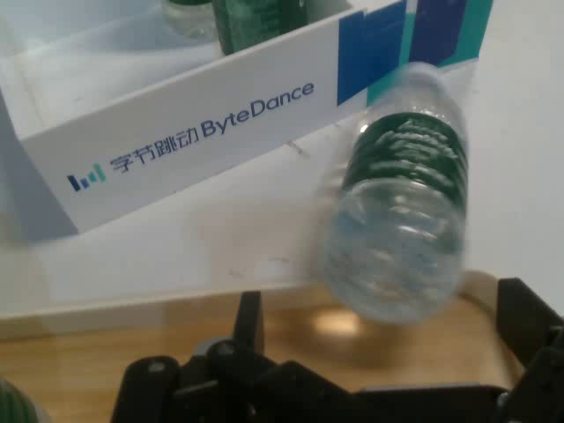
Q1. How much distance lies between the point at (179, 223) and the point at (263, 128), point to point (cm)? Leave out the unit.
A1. 8.0

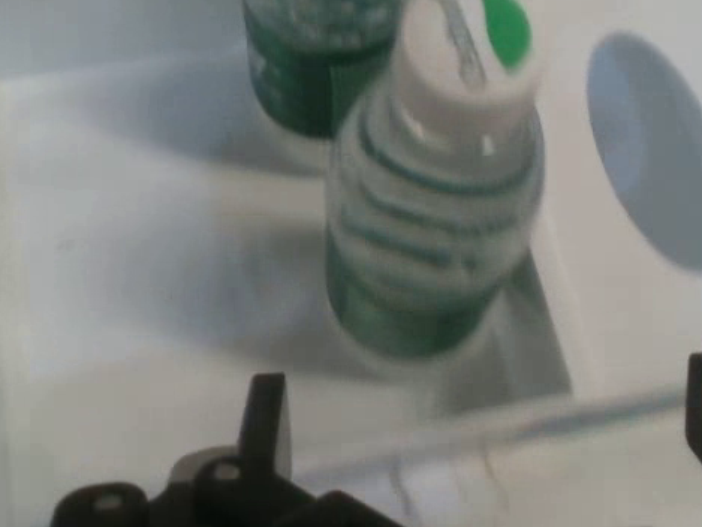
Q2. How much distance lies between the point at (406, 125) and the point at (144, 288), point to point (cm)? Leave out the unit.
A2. 17.4

